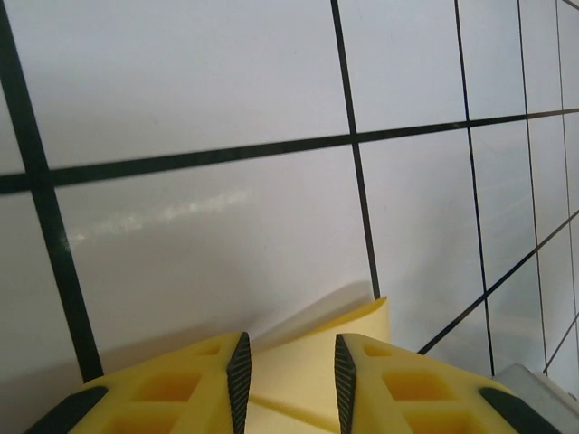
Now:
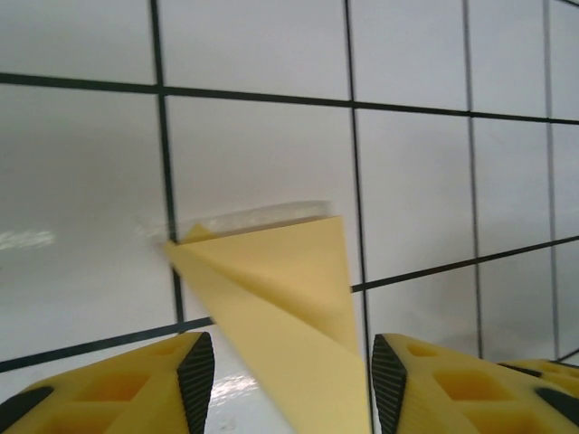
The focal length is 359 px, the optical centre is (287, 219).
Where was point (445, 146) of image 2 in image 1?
[450, 170]
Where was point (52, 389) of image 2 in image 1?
on the gripper
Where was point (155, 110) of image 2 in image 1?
[33, 224]
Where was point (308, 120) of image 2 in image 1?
[301, 175]
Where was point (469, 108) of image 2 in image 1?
[467, 117]
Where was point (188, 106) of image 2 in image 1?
[103, 198]
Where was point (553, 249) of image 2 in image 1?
[537, 254]
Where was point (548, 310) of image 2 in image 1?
[537, 319]
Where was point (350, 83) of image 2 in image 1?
[349, 111]
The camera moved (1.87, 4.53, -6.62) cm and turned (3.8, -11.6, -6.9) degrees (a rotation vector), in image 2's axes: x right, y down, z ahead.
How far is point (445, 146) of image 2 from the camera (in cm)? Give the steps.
In image 1: (450, 170)
Lens distortion: small
With the camera's turn undone = (450, 170) rotated by (-3.8, 11.6, 6.9) degrees = (551, 216)
Disparity in x = 551 − 445 = 106 px
Pixels from centre = 551 − 287 = 264 px
Depth = (focal length × move right − pixels from centre × move ahead) ÷ disparity = (359 × 1.87 − 264 × (-6.62)) ÷ 106 = (671.33 − (-1747.68)) ÷ 106 = 2419.01 ÷ 106 = 22.8 cm
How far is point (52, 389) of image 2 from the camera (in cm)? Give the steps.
In image 1: it moves with the camera, so can't triangulate
Depth by eye ≈ 6.4 cm
